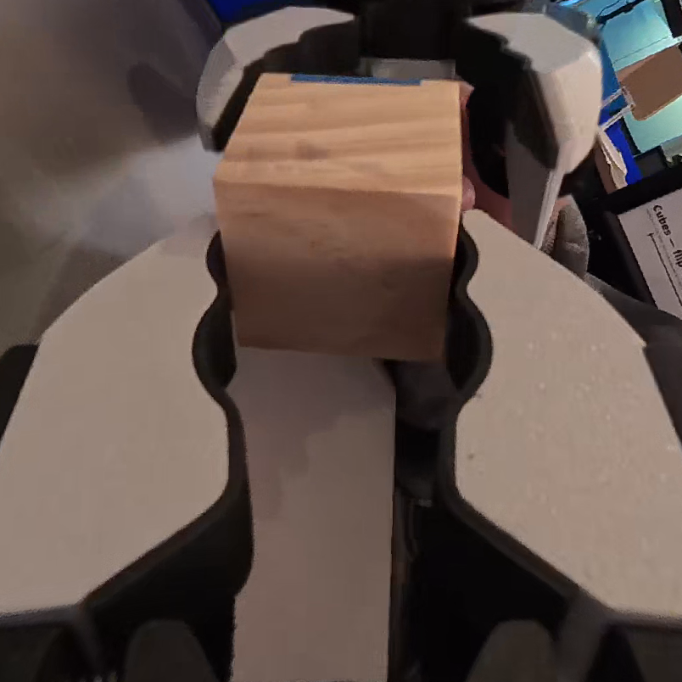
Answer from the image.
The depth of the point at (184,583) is 7.2cm.
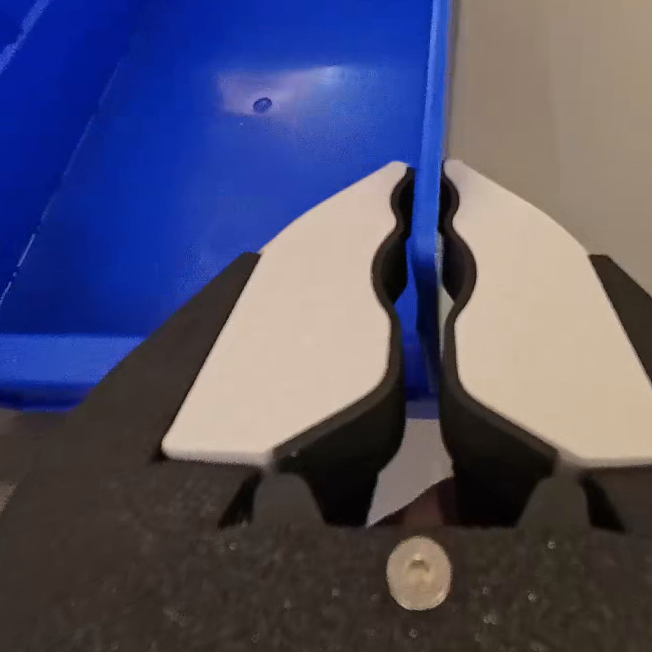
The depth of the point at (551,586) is 5.2cm.
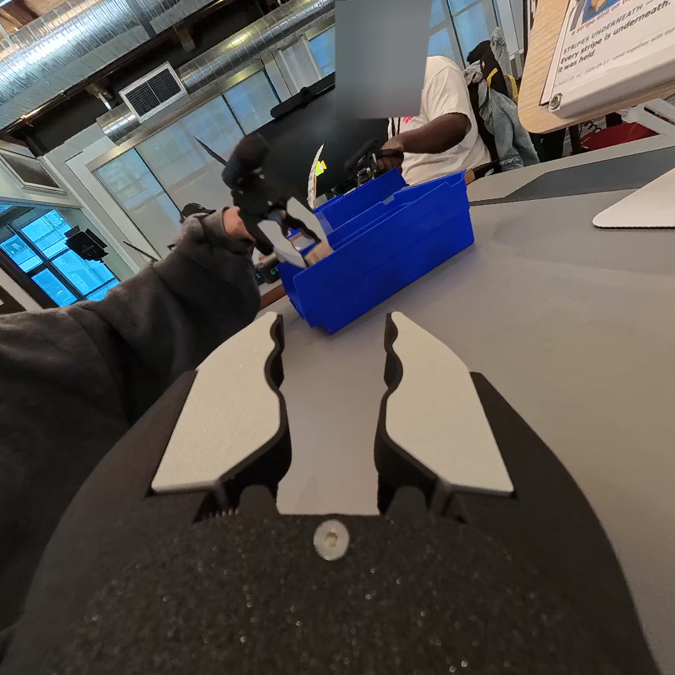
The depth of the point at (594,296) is 23.7cm.
